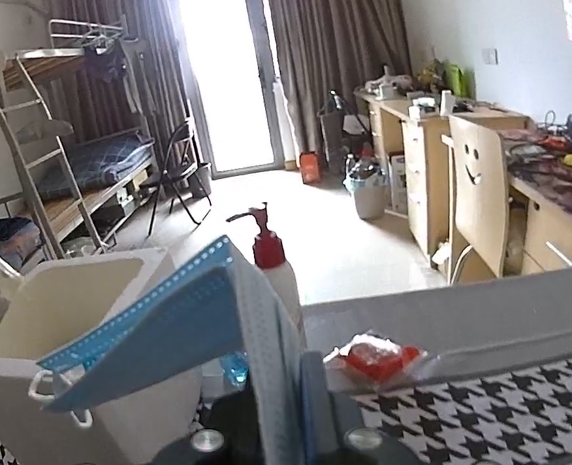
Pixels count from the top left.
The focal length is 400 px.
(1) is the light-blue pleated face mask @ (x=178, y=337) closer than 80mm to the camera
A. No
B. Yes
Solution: A
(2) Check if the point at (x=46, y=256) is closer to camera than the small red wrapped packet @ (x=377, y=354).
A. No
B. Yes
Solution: A
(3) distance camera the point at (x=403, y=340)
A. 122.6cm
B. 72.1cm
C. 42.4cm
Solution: C
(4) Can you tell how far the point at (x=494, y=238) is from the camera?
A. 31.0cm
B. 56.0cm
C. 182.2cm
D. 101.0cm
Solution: D
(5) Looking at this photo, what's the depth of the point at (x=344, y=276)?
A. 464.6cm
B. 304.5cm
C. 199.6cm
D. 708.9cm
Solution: C
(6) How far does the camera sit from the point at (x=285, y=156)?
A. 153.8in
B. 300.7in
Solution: A
